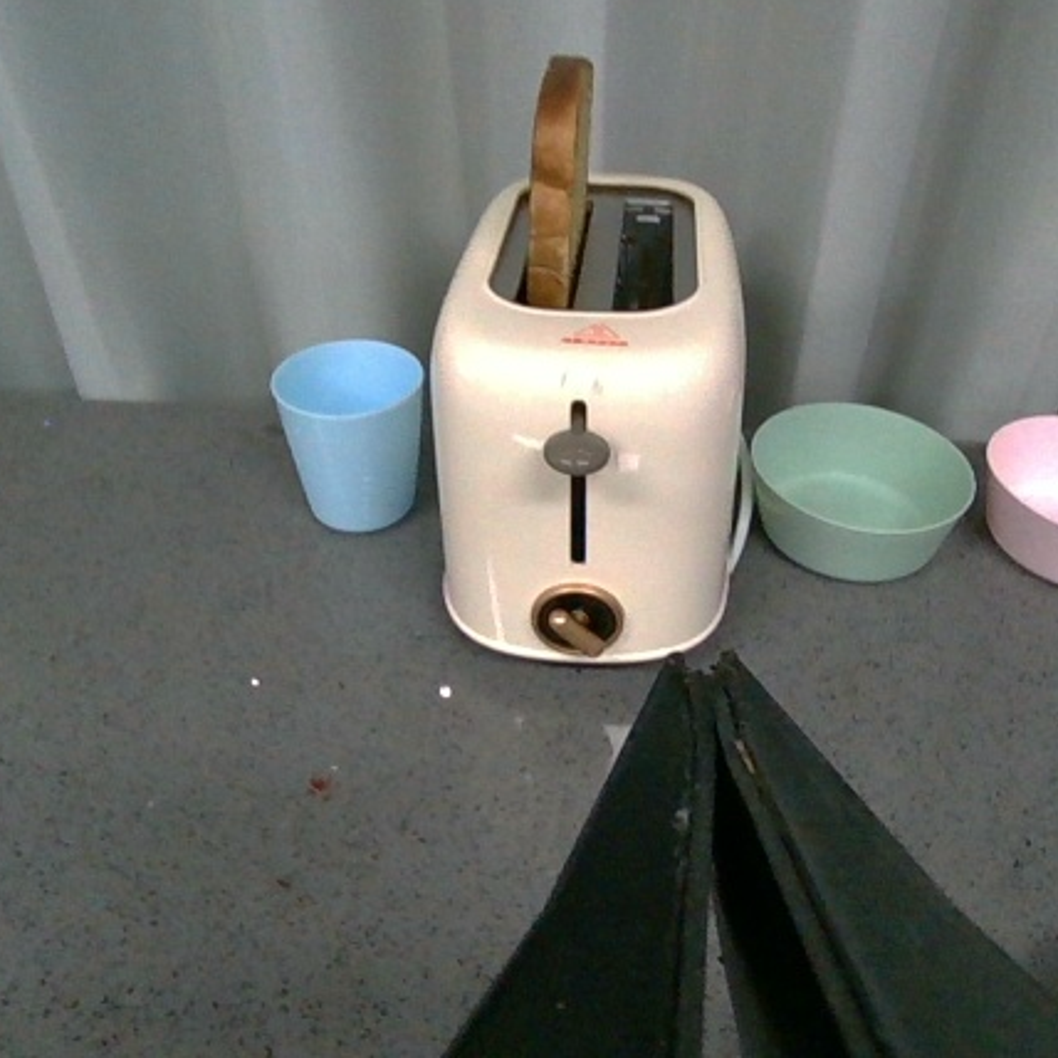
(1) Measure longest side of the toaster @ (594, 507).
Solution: Around 19.0 centimeters
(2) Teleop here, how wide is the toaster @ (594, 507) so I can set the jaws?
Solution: Around 12.2 centimeters
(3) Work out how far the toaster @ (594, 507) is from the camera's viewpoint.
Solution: Around 39.0 centimeters
